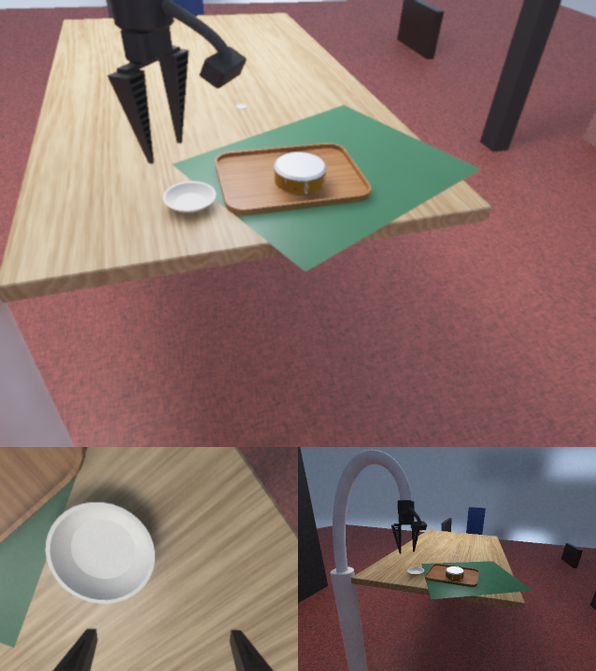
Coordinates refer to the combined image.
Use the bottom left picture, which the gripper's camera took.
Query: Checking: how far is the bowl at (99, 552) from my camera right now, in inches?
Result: 9.6 inches
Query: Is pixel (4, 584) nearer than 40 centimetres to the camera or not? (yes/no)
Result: Yes
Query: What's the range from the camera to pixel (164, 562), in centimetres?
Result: 25.1 centimetres
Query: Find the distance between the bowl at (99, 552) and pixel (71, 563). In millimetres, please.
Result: 23 millimetres
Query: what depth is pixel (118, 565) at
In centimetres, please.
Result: 24.8 centimetres
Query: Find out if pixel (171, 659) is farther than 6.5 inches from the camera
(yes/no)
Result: Yes
